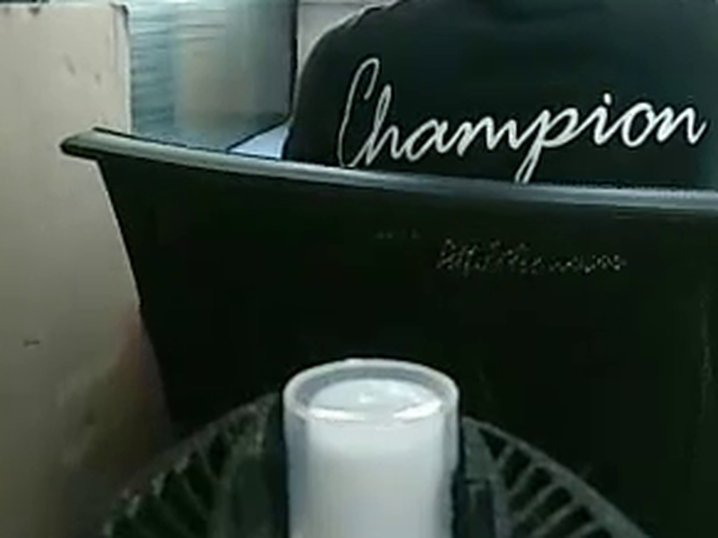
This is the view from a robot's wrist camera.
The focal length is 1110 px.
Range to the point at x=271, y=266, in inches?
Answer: Roughly 25 in.
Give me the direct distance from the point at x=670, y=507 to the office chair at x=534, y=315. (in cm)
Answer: Roughly 16 cm.
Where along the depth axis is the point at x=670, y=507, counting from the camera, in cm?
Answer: Roughly 66 cm.
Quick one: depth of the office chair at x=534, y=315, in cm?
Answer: Roughly 60 cm.
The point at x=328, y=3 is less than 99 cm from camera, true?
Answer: No.
